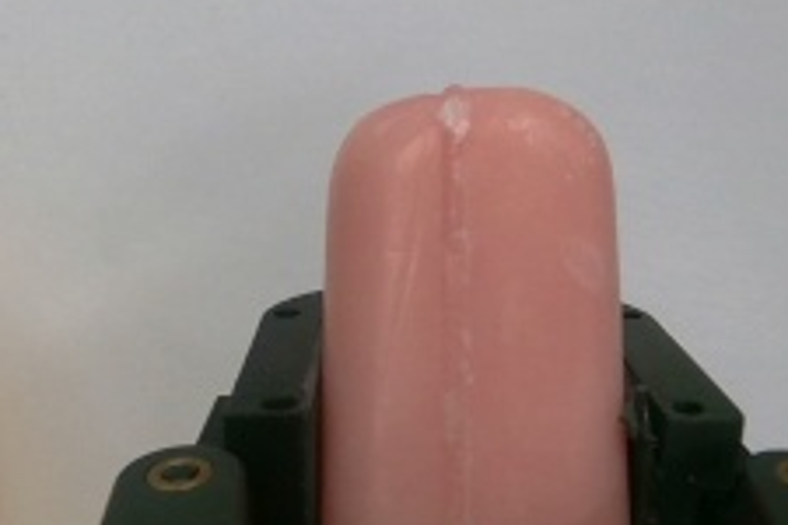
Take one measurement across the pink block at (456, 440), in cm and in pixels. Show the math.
Real span ≈ 3.3 cm
Opposite edges: (323, 440), (621, 440)
Apparent span = 621 - 323 = 298 px
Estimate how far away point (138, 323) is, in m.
0.197
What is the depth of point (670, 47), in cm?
23.6
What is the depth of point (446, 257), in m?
0.082
